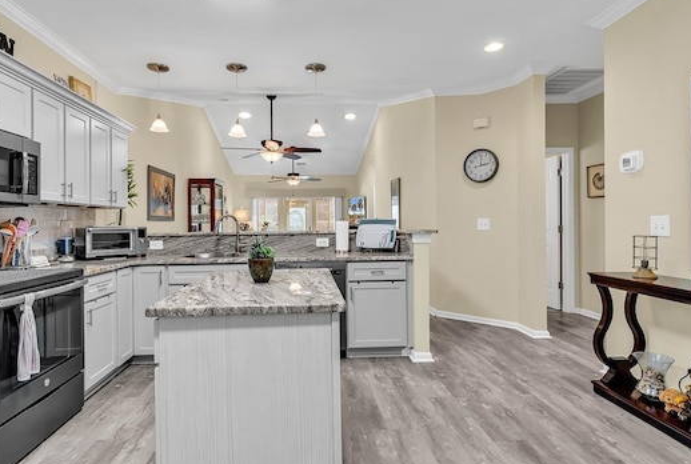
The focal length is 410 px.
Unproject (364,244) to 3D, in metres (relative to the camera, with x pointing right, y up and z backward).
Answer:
(0.17, -0.12, -3.86)

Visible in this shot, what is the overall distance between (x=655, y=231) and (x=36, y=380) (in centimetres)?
376

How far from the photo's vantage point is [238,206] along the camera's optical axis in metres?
10.3

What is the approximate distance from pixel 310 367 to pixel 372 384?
5.31 ft

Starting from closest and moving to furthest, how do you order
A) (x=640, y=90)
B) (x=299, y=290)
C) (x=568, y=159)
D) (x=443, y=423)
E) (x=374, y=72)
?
(x=299, y=290), (x=443, y=423), (x=640, y=90), (x=374, y=72), (x=568, y=159)

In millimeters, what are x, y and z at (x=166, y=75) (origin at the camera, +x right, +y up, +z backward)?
(-1894, 1651, -4114)

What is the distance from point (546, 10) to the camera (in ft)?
10.2

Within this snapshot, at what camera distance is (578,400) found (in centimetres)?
277

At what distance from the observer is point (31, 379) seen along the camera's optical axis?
6.33 ft

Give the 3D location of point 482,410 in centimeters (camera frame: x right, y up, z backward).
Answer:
(83, -109, -261)

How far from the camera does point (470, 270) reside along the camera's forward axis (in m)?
4.82

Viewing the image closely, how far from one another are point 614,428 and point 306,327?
2015 mm

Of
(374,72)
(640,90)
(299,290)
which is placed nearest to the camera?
(299,290)

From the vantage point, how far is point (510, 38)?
140 inches

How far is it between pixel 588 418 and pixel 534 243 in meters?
2.07

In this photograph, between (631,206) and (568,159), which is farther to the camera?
(568,159)

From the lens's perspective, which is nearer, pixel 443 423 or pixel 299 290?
pixel 299 290

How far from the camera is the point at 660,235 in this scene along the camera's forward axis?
2.78 m

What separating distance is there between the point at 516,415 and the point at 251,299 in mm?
1894

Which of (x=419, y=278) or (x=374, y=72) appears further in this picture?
(x=374, y=72)

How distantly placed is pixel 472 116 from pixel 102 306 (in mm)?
4216

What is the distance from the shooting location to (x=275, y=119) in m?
7.08

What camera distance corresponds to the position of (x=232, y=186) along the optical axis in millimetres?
9753
